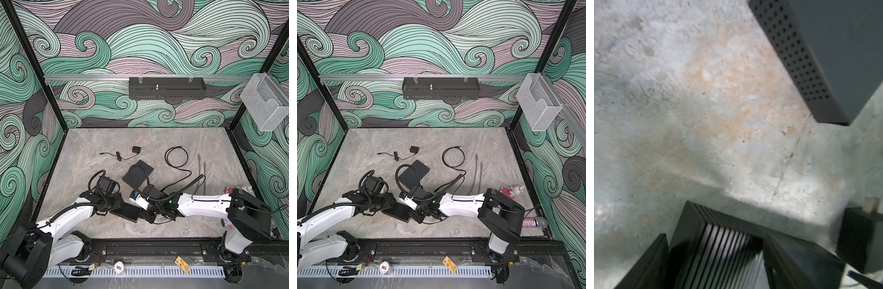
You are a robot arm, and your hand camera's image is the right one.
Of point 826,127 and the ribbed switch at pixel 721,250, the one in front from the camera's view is the ribbed switch at pixel 721,250.
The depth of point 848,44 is 0.118 meters.
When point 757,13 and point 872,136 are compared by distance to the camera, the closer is point 757,13.
